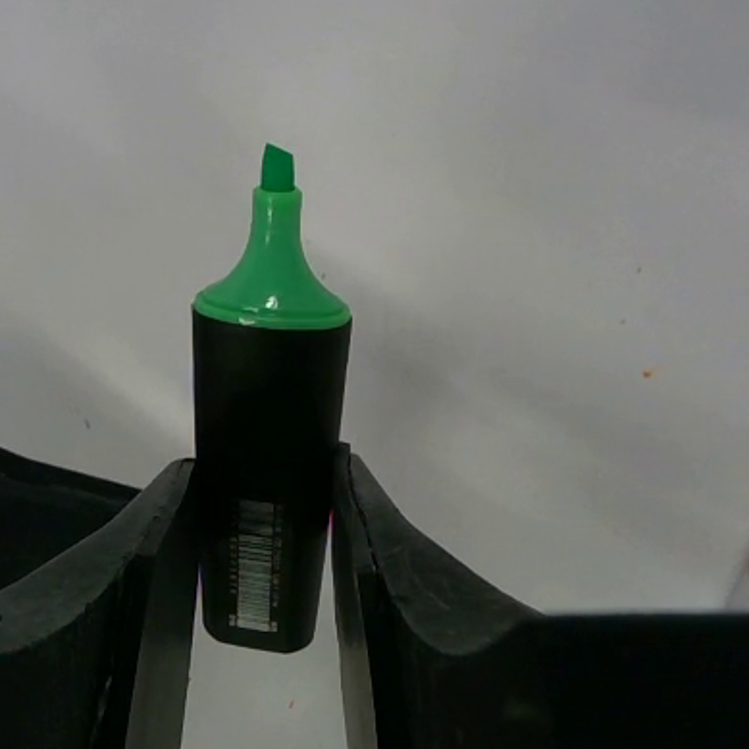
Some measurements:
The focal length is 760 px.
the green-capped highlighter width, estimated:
1 inch
